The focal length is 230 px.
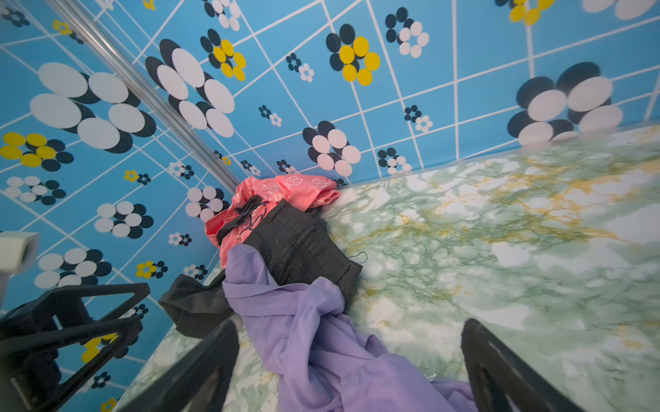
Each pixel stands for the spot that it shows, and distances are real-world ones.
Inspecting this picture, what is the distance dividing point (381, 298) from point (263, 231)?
31.3 centimetres

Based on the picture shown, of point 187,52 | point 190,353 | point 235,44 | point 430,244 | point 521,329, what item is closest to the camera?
point 190,353

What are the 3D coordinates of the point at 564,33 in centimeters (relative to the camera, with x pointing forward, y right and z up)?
(35.9, 33.9, 24.5)

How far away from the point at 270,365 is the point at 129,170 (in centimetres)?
68.1

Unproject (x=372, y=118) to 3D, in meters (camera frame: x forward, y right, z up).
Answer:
(0.557, 0.062, 0.185)

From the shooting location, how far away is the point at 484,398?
0.252ft

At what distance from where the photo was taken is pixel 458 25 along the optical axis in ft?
1.297

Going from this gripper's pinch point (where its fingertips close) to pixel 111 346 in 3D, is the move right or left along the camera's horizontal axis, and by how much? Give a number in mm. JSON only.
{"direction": "left", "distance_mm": 213}

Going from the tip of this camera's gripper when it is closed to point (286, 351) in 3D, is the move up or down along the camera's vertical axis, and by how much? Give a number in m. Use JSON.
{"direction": "down", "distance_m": 0.132}

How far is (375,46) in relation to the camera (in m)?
0.456

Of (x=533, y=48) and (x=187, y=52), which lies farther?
(x=187, y=52)

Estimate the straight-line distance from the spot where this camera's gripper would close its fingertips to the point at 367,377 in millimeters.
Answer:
228

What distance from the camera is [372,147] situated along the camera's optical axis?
0.611 m

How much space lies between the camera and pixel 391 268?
0.415 meters

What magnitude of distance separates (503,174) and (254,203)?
2.086ft

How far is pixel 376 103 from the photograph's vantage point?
1.738ft

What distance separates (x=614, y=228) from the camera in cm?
29.4

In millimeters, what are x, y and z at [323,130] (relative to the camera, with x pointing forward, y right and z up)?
(625, -61, 178)

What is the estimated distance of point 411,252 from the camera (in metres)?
0.417

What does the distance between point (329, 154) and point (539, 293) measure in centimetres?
53.8

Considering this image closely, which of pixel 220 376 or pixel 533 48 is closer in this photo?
pixel 220 376

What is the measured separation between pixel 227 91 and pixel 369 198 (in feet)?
1.575

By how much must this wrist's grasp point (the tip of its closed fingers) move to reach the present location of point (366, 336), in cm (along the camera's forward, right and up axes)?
(23.3, 2.9, -13.2)

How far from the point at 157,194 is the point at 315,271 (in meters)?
0.602

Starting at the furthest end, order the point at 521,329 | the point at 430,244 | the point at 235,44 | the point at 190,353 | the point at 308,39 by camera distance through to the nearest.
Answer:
the point at 235,44
the point at 308,39
the point at 430,244
the point at 521,329
the point at 190,353

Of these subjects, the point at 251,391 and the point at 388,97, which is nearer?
the point at 251,391

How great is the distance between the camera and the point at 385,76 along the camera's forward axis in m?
0.485
